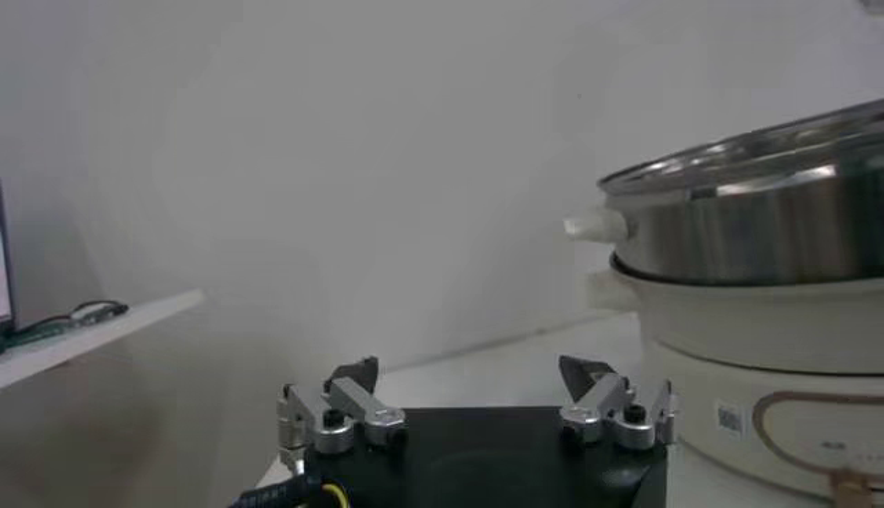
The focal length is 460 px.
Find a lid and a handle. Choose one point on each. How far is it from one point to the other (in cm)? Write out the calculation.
Lid: at (771, 158), depth ~ 23.7 cm
Handle: at (600, 227), depth ~ 35.4 cm
Difference in the image plane ~ 5.9 cm
Depth difference = 35.4 - 23.7 = 11.7 cm
Straight-line distance = sqrt(difference in the image plane**2 + depth difference**2) = sqrt(5.9**2 + 11.7**2) = 13.1 cm
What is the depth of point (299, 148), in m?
0.67
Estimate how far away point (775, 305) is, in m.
0.26
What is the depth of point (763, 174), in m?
0.24
